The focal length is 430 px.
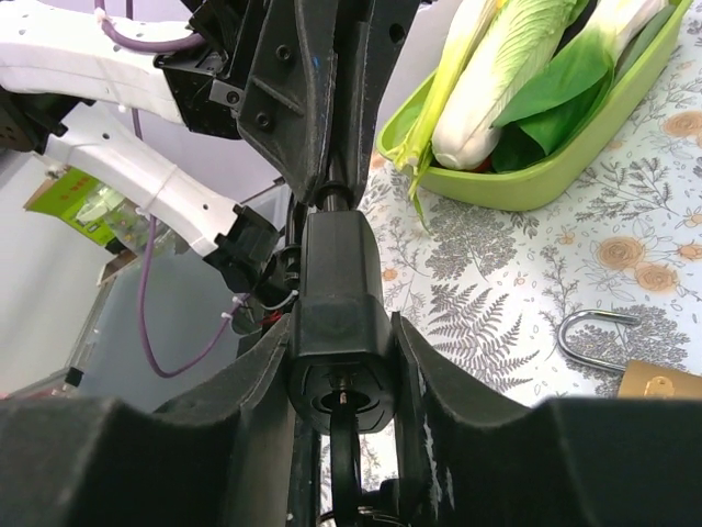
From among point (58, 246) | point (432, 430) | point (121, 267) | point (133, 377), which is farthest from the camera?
point (58, 246)

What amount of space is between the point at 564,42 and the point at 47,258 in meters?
2.51

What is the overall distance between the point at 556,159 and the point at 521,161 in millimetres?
53

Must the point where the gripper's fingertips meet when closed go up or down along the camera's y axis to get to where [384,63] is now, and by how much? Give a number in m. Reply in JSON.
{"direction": "up", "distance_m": 0.099}

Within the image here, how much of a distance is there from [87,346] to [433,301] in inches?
28.19

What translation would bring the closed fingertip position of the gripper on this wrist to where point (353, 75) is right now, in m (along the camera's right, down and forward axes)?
(0.002, -0.092, 0.013)

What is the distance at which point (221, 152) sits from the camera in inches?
31.37

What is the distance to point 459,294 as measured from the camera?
0.47 meters

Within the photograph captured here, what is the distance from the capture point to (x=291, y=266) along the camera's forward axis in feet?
2.04

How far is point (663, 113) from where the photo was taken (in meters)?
0.48

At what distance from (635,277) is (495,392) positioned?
38.1 cm

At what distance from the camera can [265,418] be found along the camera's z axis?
87mm

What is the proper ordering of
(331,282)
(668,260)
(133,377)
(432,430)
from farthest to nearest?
(133,377) > (668,260) > (331,282) > (432,430)

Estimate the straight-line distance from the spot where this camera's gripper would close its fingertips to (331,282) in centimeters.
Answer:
2.8

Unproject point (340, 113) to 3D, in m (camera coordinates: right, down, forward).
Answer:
(-0.004, -0.059, 0.163)

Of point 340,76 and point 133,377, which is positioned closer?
point 340,76

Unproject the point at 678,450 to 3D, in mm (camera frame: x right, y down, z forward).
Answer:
(24, 14, 32)

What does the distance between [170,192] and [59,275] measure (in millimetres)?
2209

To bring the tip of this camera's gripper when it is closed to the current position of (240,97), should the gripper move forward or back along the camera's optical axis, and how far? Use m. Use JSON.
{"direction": "forward", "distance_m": 0.052}

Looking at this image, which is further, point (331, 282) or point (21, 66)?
point (21, 66)

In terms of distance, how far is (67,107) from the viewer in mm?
413

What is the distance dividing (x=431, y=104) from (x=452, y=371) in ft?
1.50

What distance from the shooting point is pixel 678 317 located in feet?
1.15

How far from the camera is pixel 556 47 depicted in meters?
0.47

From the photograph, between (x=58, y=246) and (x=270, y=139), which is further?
(x=58, y=246)

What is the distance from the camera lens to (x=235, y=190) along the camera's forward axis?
85.9 centimetres

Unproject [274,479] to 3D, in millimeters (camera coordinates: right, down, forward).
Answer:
(-17, 47, 96)
